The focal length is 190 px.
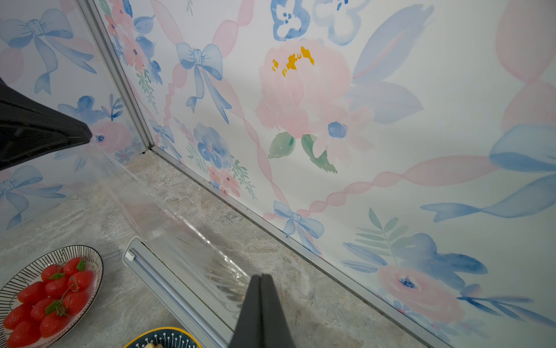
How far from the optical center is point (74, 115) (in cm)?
60.5

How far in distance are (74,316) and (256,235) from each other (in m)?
0.40

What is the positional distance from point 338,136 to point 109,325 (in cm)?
57.0

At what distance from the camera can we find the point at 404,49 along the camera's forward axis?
0.22 m

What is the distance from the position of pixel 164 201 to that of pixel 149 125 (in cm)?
31.6

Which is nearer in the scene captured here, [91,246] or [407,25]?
[407,25]

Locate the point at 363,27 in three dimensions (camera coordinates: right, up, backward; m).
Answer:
(0.116, 0.162, -0.231)

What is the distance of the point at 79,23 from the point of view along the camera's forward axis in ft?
1.76

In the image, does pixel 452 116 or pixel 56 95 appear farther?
pixel 56 95

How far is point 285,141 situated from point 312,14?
19.4cm

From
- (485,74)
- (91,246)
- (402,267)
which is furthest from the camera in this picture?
(91,246)

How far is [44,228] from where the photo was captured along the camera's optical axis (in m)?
0.54

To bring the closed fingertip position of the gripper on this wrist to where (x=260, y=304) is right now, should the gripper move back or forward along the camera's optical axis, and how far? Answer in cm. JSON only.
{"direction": "back", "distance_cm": 2.2}

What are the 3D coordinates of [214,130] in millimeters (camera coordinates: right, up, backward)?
(-136, 108, -515)

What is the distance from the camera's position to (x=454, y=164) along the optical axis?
0.811 ft

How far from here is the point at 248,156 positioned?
489mm

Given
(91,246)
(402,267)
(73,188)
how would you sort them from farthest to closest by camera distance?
(73,188) → (91,246) → (402,267)

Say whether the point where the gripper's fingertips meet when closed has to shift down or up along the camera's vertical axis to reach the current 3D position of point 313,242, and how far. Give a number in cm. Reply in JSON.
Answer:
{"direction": "down", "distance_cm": 12.0}

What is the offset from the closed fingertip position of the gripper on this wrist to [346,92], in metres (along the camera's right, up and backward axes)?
(0.115, 0.160, -0.183)

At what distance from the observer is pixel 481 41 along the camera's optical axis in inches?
7.28

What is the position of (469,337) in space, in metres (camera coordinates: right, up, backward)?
(0.392, -0.293, -0.374)

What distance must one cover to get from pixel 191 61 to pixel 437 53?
1.420 feet

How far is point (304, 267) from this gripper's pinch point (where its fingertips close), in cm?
44.4

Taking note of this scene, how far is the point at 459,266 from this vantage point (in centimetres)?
31.3

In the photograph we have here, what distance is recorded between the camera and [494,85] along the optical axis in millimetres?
194

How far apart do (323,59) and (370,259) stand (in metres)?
0.39
